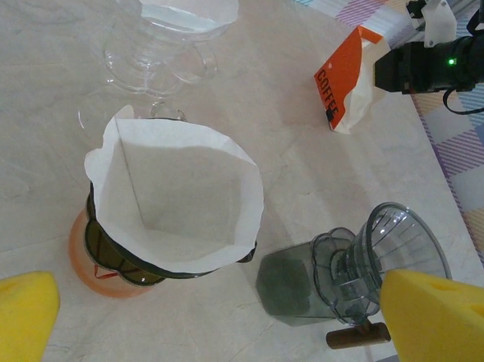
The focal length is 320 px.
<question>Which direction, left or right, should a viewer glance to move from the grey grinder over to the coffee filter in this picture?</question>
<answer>left</answer>
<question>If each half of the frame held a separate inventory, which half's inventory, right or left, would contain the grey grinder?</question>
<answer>right</answer>
